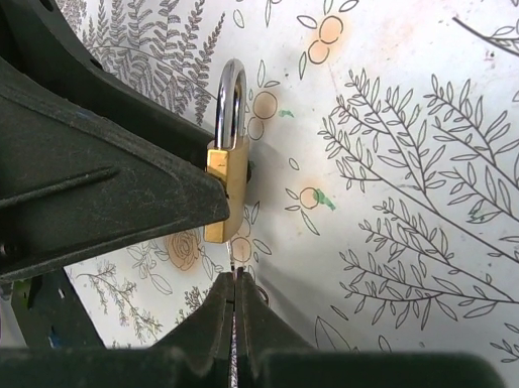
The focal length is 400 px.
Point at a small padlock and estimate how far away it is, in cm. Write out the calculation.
Pixel: (226, 164)
Edges: (221, 242), (234, 60)
Apparent size = √((234 − 221)² + (242 − 60)²) = 182 px
True size ≈ 5.8 cm
Distance = focal length × true size ÷ apparent size = 400 × 5.8 ÷ 182 = 12.7 cm
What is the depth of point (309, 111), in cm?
14.4
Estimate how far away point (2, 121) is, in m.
0.118
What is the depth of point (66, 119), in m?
0.113
